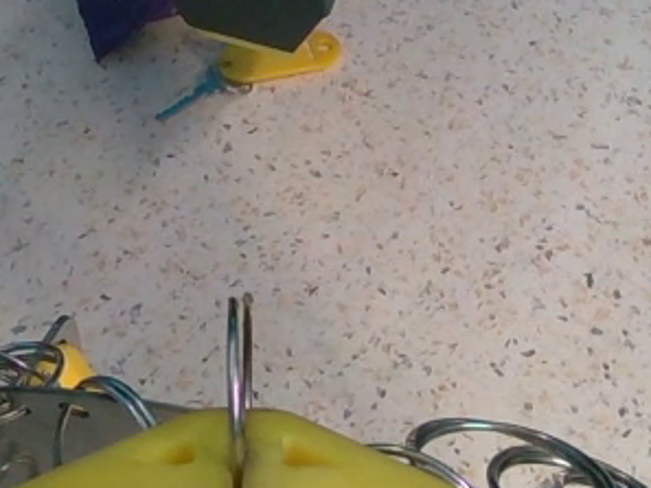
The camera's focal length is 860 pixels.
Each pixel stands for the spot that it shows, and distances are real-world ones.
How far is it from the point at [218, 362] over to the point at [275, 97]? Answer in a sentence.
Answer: In the real scene, the point at [218, 362] and the point at [275, 97] are separated by 107 millimetres, point to point.
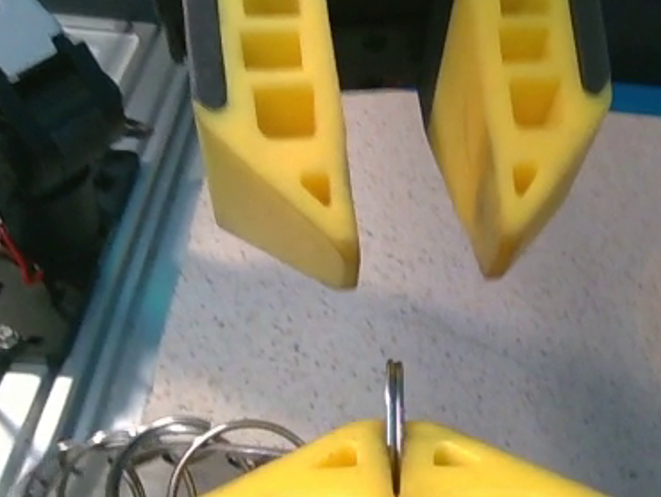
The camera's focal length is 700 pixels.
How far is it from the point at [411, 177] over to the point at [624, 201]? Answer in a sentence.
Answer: In the real scene, the point at [411, 177] and the point at [624, 201] are separated by 190 millimetres, point to point.
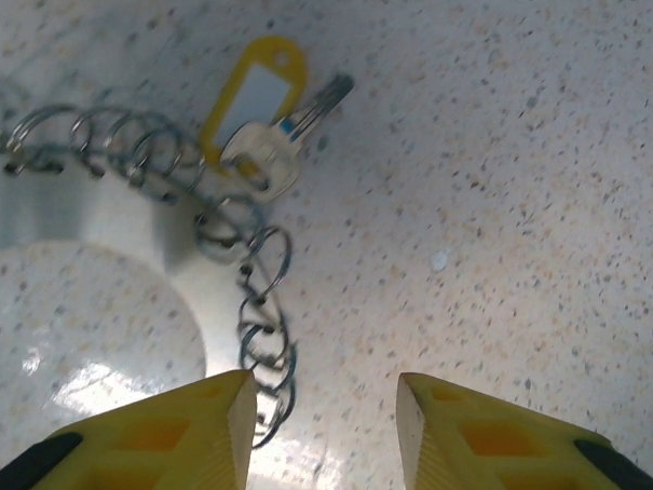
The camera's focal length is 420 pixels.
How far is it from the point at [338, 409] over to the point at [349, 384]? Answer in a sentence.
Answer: In the real scene, the point at [338, 409] and the point at [349, 384] are separated by 11 millimetres, point to point.
